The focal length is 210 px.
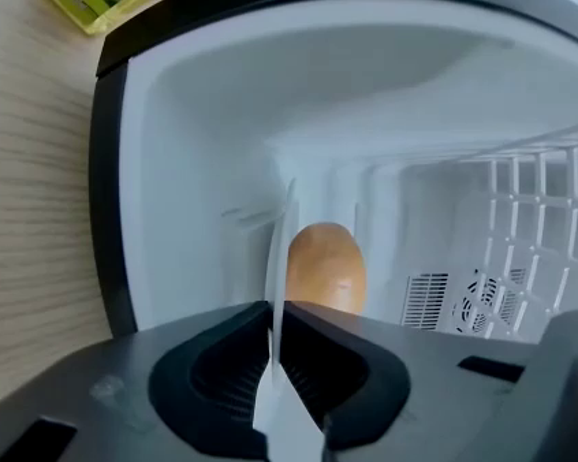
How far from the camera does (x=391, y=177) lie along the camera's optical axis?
0.702ft

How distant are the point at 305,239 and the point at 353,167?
0.412 feet

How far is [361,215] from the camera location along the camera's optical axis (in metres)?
0.230

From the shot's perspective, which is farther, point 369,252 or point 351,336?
point 369,252

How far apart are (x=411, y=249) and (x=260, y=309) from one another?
0.207 meters

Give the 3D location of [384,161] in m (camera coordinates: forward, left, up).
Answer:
(0.207, -0.105, 0.072)

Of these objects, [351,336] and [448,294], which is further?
[448,294]

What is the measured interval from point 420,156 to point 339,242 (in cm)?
14.9

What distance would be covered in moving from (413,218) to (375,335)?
0.631 ft

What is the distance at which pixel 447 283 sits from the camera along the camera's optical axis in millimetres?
232

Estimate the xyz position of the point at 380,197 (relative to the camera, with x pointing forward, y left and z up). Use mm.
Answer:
(222, -103, 36)

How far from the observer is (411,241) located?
227 millimetres

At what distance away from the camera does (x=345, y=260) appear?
0.441 feet

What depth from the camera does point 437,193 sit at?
0.689 feet

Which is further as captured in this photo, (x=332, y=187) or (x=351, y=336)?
(x=332, y=187)

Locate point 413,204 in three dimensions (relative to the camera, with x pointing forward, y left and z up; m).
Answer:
(0.218, -0.141, 0.027)

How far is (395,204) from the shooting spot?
0.221 m

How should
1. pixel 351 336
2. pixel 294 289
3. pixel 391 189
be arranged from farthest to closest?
pixel 391 189
pixel 294 289
pixel 351 336

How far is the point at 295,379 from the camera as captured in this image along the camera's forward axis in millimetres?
94

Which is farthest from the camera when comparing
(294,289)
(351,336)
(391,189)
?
(391,189)

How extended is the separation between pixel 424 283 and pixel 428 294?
1.8cm

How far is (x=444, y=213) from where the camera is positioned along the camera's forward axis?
0.214 m

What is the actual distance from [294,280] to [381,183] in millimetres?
155
